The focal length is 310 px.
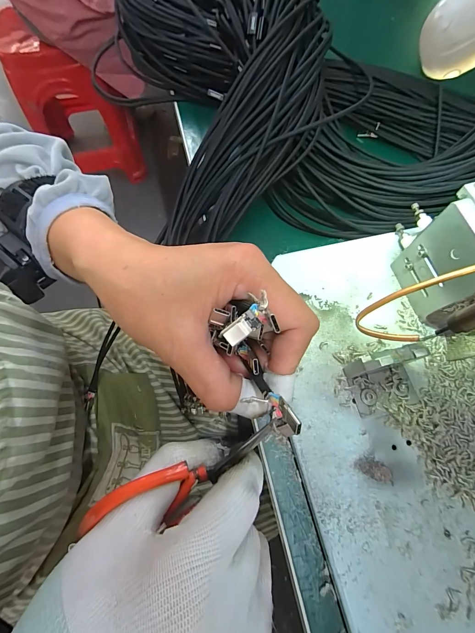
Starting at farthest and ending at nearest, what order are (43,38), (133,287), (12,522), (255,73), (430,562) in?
(43,38) → (255,73) → (430,562) → (12,522) → (133,287)

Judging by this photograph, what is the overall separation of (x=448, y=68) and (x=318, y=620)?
0.990 ft

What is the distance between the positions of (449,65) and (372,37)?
25.15 inches

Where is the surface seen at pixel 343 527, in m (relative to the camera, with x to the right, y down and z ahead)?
(0.073, 0.145, 0.211)

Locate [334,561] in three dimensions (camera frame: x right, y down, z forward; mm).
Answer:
(64, 163, 204)

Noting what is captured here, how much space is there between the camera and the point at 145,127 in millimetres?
1472

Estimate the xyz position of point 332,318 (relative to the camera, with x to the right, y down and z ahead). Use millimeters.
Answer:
(82, 1, 266)

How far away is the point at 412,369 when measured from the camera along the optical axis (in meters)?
0.253

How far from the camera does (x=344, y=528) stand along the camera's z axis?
0.211 meters

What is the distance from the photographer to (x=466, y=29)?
95 millimetres

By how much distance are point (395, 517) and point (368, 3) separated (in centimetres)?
74.6

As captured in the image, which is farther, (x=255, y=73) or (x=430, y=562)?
(x=255, y=73)

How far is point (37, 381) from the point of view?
19.1cm

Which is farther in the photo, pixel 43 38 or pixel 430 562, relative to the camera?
pixel 43 38

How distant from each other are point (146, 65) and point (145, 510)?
46.1 cm

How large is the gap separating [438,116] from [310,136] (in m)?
0.169

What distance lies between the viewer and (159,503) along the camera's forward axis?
141mm

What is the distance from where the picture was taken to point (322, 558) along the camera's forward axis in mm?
215

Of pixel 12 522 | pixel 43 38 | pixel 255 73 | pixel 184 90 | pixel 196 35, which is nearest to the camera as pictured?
pixel 12 522

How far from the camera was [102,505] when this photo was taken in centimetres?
14.0

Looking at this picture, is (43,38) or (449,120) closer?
(449,120)

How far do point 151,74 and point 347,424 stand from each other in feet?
1.478

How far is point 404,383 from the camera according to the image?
24.3cm
